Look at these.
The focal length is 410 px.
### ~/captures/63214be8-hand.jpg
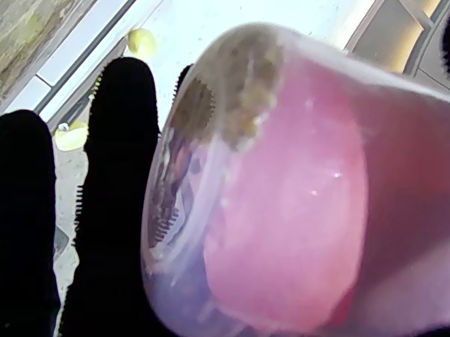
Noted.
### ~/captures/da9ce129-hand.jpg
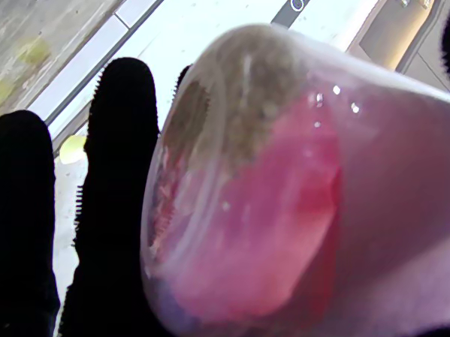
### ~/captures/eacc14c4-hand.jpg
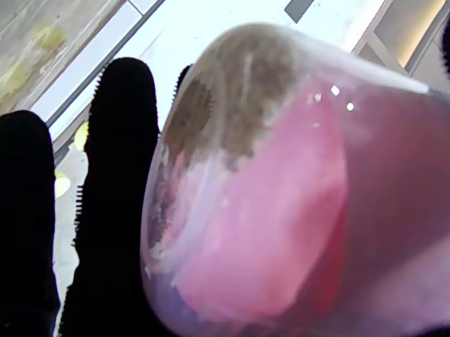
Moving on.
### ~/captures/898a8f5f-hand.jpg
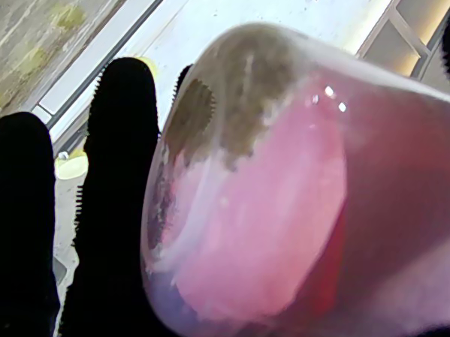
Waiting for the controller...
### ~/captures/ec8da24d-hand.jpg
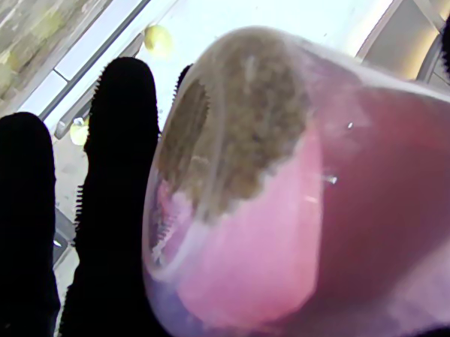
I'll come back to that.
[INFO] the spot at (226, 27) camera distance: 60.4 centimeters
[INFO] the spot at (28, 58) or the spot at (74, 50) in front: the spot at (28, 58)
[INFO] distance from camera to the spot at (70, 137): 52.5 centimeters
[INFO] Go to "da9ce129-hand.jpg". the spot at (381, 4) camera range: 85.1 centimeters
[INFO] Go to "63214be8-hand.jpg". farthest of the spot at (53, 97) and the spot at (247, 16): the spot at (247, 16)
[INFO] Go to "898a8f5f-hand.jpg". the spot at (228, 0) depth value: 62.9 centimeters
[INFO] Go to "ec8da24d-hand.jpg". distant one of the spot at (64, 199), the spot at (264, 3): the spot at (264, 3)
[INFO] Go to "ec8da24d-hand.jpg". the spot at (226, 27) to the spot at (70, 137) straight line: 27.7 centimeters
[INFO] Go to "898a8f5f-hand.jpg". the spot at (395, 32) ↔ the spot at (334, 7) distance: 15.5 centimeters
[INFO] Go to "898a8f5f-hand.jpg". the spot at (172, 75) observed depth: 59.2 centimeters
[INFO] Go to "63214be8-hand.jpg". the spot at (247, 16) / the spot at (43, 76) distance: 31.2 centimeters
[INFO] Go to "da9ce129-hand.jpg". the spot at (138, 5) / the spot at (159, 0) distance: 3.8 centimeters
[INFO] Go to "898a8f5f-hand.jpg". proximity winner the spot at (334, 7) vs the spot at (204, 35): the spot at (204, 35)
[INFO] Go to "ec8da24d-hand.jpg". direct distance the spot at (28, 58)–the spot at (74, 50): 16.7 centimeters
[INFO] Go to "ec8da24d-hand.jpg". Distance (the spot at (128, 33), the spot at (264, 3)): 22.5 centimeters
